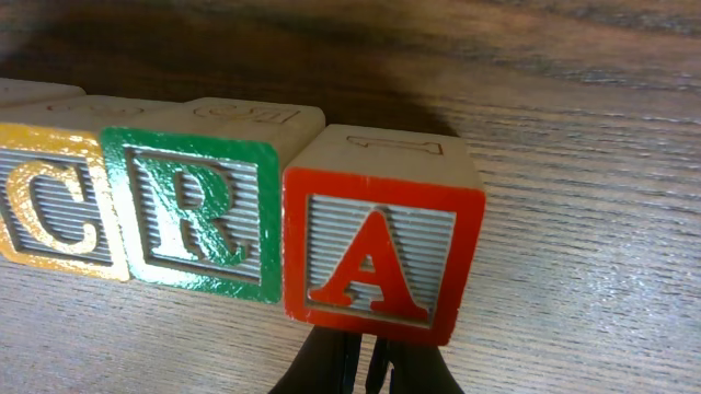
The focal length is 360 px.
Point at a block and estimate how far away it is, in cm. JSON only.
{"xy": [383, 192], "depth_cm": 5.2}
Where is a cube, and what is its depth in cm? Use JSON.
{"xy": [59, 231], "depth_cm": 6.8}
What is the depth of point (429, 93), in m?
0.07
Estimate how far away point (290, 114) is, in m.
0.07
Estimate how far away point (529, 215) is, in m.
0.08
